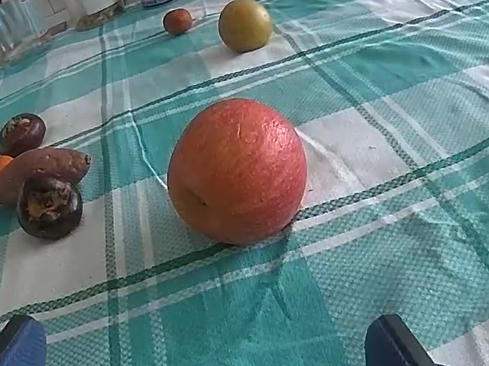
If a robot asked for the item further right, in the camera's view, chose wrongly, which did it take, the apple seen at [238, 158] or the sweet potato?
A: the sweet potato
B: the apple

A: the sweet potato

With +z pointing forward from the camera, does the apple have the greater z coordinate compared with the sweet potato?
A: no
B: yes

A: no

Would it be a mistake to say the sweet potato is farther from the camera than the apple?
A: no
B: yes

A: no

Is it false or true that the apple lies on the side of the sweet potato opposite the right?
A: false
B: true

A: false

